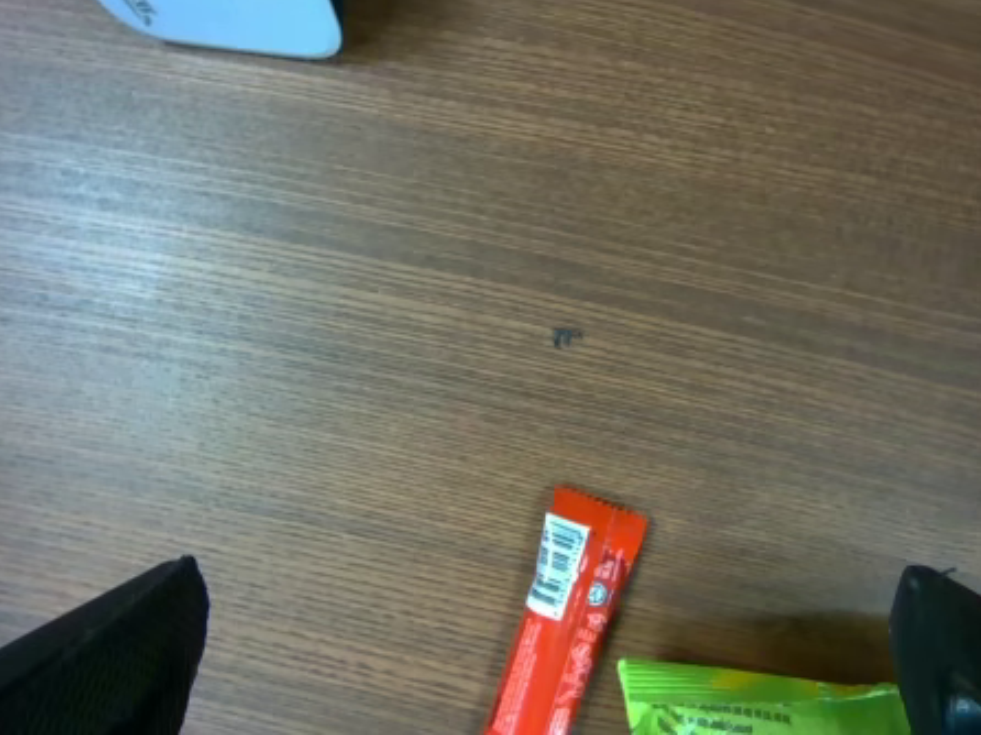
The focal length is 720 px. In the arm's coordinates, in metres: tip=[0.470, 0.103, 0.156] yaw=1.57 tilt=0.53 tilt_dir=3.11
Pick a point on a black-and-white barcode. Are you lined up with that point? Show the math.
Black-and-white barcode: pixel (566, 535)
Where the gripper would land: (541, 480)
Error right in the picture ≈ 0.009 m
Error up in the picture ≈ -0.018 m
Picture right, in the arm's axes = (cos(yaw), sin(yaw)) = (cos(1.57), sin(1.57)) = (0.001, 1.000)
Picture up, in the arm's axes = (-sin(yaw), cos(yaw)) = (-1.000, 0.001)
Move = error right × picture right + error up × picture up = 0.009 × (0.001, 1.000) + (-0.018) × (-1.000, 0.001) = (0.018, 0.009) m
New position = tip + move = (0.470, 0.103) + (0.018, 0.009) = (0.488, 0.112) m
Distance to move = √(0.018² + 0.009²) = 0.02012 m
Lined up (within 0.02 m)? 0.02012 ≥ 0.02, so no
